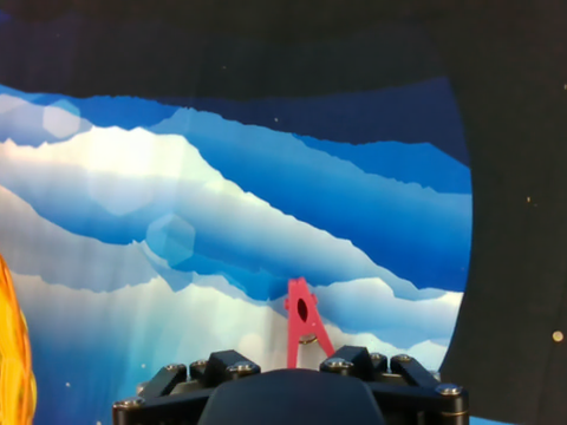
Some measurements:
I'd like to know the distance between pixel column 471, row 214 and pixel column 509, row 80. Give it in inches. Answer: Just about 2.9 in.
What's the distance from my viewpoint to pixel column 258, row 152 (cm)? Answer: Estimated at 27.5 cm.
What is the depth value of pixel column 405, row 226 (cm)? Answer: 27.7 cm or so.
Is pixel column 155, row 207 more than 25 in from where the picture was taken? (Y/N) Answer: N
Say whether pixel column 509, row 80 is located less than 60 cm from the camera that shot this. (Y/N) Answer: Y
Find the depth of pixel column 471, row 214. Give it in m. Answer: It's 0.279 m away.
